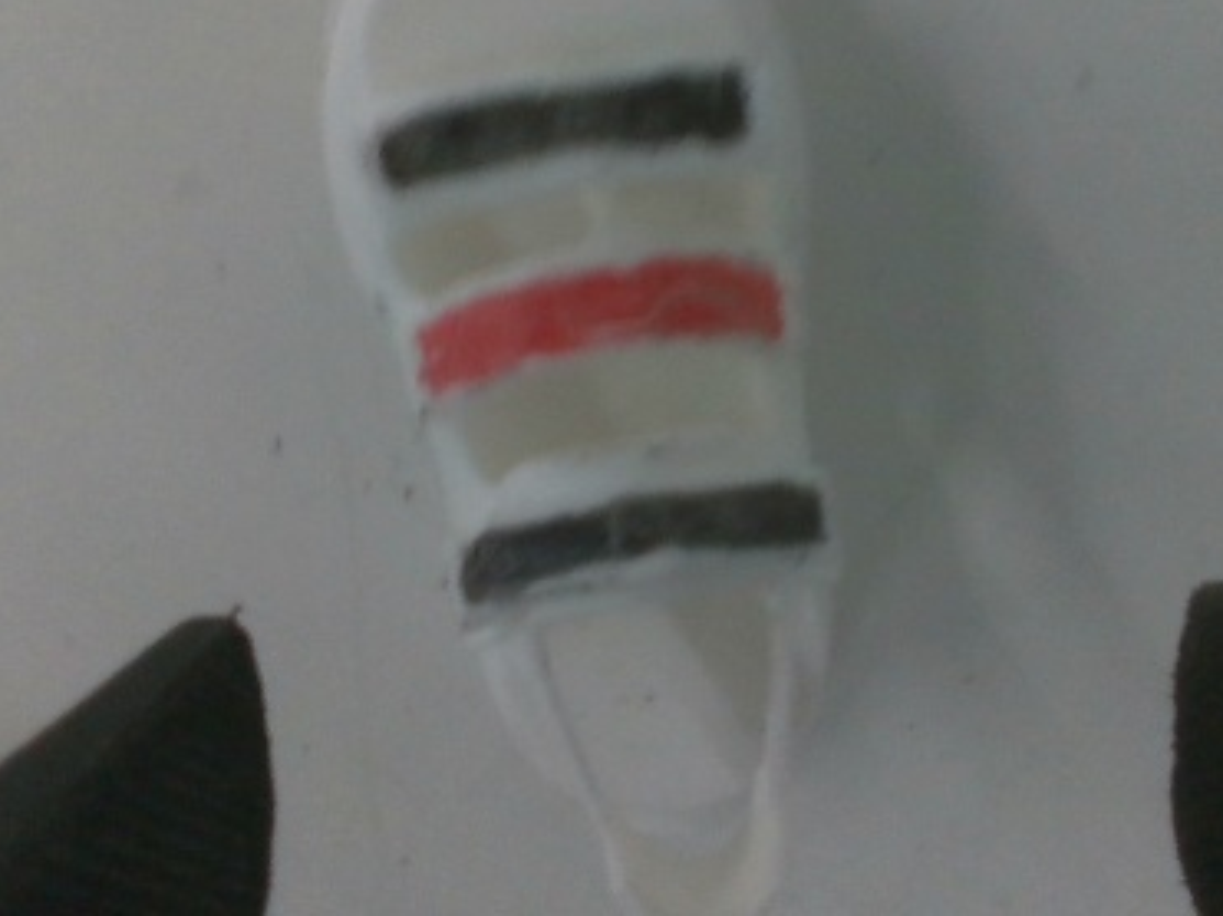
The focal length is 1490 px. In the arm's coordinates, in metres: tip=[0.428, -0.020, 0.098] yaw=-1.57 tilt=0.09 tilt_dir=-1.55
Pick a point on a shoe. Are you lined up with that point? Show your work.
Shoe: pixel (598, 443)
Going straight down, the gripper lands at: (683, 422)
Gap right in the picture: about -0.009 m
Gap up in the picture: about -0.002 m
Picture right, in the arm's axes = (cos(yaw), sin(yaw)) = (cos(-1.57), sin(-1.57)) = (0.001, -1.000)
Picture up, in the arm's axes = (-sin(yaw), cos(yaw)) = (1.000, 0.001)
Move = gap right * picture right + gap up * picture up = -0.009 * (0.001, -1.000) + (-0.002) * (1.000, 0.001) = (-0.002, 0.009) m
Goal = tip + move = (0.428, -0.020) + (-0.002, 0.009) = (0.426, -0.011) m
Distance to move = sqrt((-0.002)^2 + 0.009^2) = 0.009 m
Lined up (within 0.02 m)? 0.009 < 0.02, so yes
